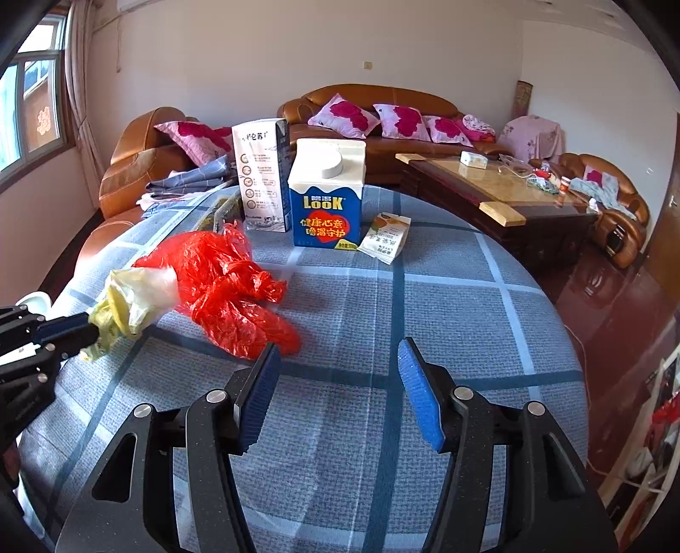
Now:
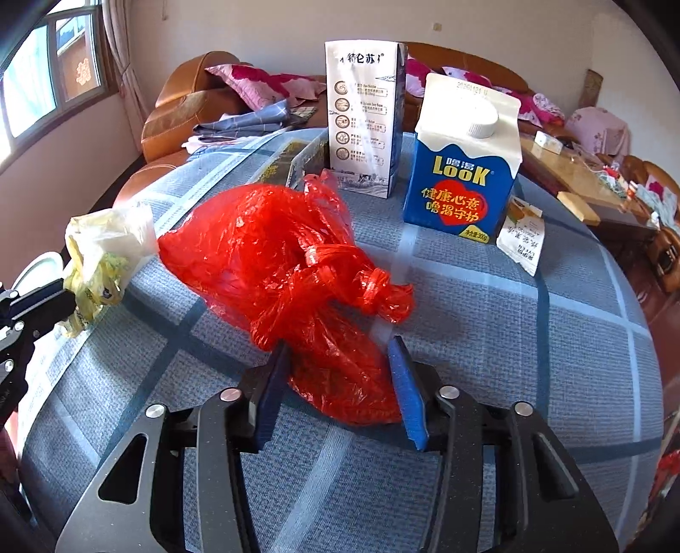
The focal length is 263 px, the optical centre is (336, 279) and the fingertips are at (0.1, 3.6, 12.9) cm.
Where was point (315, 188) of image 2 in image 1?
[230, 232]
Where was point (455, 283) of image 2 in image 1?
[325, 277]
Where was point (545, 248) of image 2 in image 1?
[412, 244]
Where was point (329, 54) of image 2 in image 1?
[234, 135]
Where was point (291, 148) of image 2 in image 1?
[220, 203]
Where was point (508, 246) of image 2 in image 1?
[369, 248]
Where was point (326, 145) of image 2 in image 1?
[239, 200]
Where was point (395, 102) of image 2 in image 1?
[279, 163]
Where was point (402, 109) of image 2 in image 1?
[288, 166]
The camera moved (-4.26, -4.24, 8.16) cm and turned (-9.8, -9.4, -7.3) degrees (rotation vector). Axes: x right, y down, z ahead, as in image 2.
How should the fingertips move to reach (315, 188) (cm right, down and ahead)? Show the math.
Same point in image 1: (230, 232)
Lens distortion: too large to triangulate
Depth ≈ 14.7 cm
Right of the camera ≈ -1.2 cm
Down from the camera ≈ -5.3 cm
From the fingertips = (right, down, depth) - fingertips = (-1.2, -5.3, 14.7) - (0.1, 3.6, 12.9) = (-1.3, -8.9, 1.8) cm
If I closed now, would that point be between the fingertips? no
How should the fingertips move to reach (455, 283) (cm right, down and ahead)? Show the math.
Same point in image 1: (325, 277)
Lens distortion: too large to triangulate
Depth ≈ 14.9 cm
Right of the camera ≈ 7.3 cm
Down from the camera ≈ 0.3 cm
From the fingertips = (right, down, depth) - fingertips = (7.3, 0.3, 14.9) - (0.1, 3.6, 12.9) = (7.2, -3.3, 2.0) cm
If I closed now, would that point be between the fingertips? no
